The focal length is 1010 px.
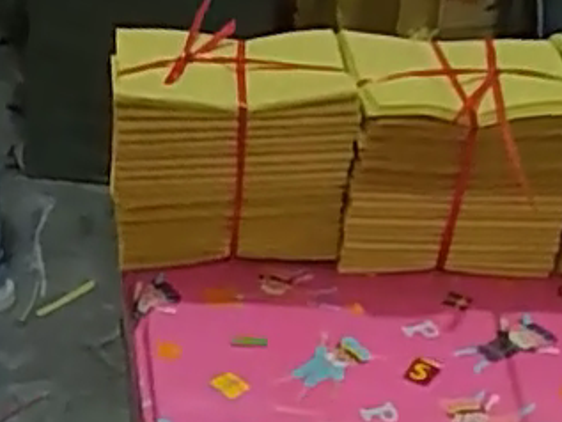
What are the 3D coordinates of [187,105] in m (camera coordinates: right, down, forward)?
(-0.062, -0.069, 0.664)

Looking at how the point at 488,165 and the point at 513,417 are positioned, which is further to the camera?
the point at 488,165

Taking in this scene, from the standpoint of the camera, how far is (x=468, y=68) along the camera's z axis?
69.9cm

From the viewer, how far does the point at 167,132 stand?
66.9cm

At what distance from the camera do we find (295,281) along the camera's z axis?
2.348 ft

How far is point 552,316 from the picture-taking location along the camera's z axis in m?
0.699

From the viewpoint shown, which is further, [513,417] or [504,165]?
[504,165]

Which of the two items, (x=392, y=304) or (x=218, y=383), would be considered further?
(x=392, y=304)

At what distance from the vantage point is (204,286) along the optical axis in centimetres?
70.3

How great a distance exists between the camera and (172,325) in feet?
2.192

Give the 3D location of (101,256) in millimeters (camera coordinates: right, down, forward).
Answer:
(-345, 87, 1919)

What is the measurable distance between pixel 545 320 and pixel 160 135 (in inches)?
11.36

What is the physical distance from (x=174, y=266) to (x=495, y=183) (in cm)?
22.8

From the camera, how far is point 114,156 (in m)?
0.680

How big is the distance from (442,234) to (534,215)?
0.215 ft

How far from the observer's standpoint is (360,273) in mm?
730

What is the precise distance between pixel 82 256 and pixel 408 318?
1.338 meters

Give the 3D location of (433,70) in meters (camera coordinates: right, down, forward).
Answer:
(0.102, -0.095, 0.694)

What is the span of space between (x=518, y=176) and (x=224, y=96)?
20.6cm

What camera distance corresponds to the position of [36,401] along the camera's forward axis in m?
1.623

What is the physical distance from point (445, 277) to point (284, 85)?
0.613 ft
